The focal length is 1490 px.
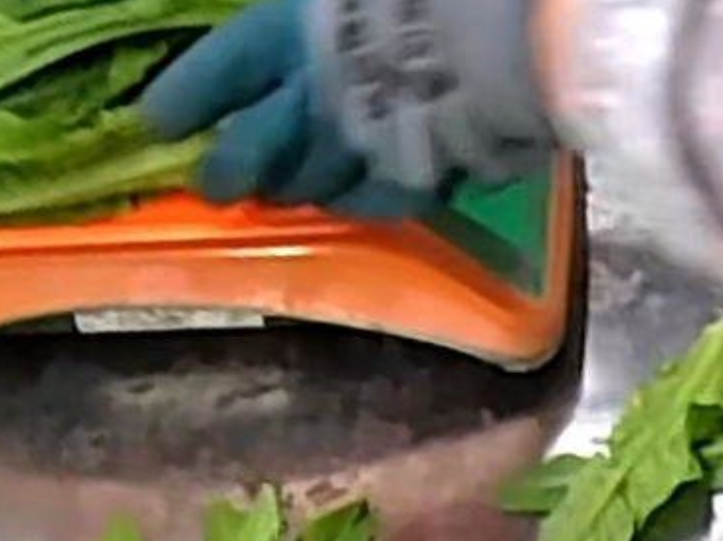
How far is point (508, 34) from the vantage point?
41.4 cm

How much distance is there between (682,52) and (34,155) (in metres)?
0.249

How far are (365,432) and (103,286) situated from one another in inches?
4.78

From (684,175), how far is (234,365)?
1.029ft

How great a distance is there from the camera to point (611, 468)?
56.6 cm

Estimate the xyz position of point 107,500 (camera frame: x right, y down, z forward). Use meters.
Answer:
(-0.105, 0.096, 0.633)

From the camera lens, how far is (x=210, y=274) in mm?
584

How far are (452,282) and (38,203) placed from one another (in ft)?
0.516

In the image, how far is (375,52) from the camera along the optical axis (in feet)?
1.412

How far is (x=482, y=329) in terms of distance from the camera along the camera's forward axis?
1.940ft

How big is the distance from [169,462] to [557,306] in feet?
0.573

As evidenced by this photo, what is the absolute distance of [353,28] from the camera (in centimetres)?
43.1

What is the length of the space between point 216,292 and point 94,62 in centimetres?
10.3

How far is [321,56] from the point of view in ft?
1.434

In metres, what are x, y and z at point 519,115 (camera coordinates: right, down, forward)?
(0.046, -0.044, 0.426)

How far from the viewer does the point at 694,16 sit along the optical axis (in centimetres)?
37.8

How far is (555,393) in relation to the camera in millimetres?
615

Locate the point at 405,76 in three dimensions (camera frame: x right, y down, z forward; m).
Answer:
(0.013, -0.056, 0.430)
